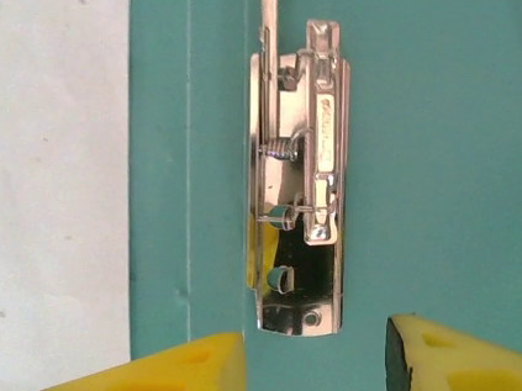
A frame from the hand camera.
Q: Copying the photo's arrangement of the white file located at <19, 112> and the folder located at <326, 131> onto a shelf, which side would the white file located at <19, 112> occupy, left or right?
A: left
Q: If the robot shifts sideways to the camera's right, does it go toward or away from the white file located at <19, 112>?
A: away from
